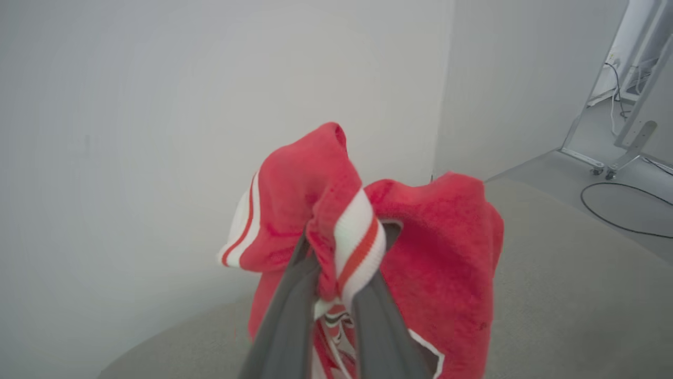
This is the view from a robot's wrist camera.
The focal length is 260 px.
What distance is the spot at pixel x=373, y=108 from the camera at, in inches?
23
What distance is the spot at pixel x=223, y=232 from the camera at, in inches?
22
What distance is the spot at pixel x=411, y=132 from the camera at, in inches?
27
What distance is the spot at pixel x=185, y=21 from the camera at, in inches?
14
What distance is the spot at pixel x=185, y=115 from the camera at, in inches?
17
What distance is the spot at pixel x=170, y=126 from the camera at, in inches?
17
